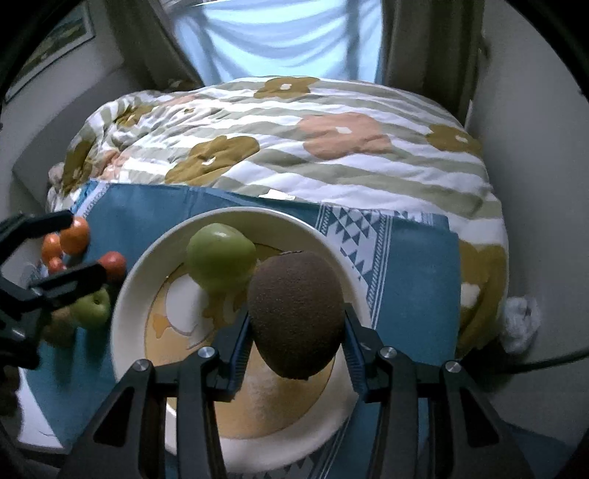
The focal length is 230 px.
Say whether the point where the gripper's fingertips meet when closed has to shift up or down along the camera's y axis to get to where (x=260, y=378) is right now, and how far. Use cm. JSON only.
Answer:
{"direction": "down", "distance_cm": 5.3}

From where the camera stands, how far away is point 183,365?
0.064 metres

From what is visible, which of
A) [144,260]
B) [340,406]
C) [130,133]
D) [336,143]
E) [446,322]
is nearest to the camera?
[340,406]

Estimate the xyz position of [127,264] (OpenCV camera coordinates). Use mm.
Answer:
(-192, 15, 207)

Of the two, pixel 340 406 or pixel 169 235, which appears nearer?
pixel 340 406

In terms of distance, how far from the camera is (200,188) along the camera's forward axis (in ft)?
0.830

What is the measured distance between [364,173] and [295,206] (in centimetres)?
36.5

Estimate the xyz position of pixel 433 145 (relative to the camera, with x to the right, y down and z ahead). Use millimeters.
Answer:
(427, -326, 542)

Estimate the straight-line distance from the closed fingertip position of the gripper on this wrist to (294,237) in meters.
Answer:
0.064

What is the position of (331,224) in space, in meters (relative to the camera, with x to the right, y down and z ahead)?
(0.034, -0.025, 0.207)

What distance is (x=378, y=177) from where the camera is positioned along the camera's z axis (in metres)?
0.499

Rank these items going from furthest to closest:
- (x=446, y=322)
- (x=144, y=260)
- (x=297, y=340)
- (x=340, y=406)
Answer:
1. (x=144, y=260)
2. (x=446, y=322)
3. (x=340, y=406)
4. (x=297, y=340)

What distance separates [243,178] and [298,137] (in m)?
0.216

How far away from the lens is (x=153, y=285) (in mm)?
174

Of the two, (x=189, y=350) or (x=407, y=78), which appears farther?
(x=407, y=78)

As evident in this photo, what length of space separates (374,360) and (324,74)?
1472 millimetres

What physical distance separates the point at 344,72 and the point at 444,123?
740mm

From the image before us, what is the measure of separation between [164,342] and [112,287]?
0.344 ft

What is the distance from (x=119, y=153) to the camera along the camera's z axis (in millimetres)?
761

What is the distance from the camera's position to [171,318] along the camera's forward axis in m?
0.167

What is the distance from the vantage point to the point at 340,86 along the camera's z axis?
0.753 meters

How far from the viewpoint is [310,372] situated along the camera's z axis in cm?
8.7

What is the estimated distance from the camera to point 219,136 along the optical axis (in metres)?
0.653

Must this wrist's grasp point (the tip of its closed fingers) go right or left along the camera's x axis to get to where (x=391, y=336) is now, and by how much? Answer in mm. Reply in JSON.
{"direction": "right", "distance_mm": 70}

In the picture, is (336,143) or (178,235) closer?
(178,235)

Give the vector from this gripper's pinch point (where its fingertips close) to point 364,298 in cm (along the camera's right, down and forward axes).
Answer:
(4.2, -0.7, 0.6)

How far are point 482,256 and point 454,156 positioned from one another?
0.338 metres
